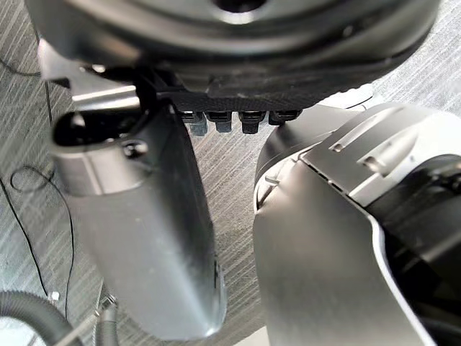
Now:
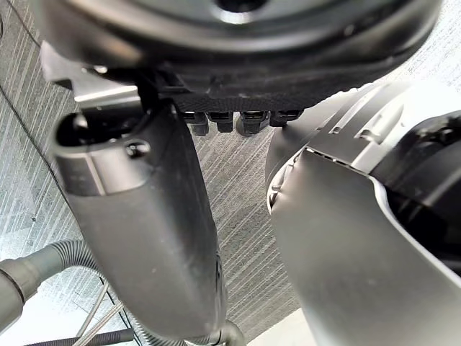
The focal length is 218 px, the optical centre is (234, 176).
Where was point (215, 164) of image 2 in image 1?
hidden
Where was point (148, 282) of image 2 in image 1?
moved
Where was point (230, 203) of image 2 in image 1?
hidden
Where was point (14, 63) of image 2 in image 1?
out of view
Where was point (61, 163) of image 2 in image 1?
on the gripper
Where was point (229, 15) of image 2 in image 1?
moved
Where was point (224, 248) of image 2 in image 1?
hidden
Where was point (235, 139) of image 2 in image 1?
hidden
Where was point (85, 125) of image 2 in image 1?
on the gripper
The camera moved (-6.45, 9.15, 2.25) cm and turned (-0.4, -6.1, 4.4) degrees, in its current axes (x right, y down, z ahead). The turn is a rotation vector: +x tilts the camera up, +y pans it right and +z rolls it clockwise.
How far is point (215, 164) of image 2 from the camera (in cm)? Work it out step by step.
Same point in image 1: hidden, so can't triangulate
Depth ~ 68.5 cm
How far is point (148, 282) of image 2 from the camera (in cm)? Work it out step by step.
Same point in image 1: it moved, so can't triangulate
Depth ~ 5.9 cm
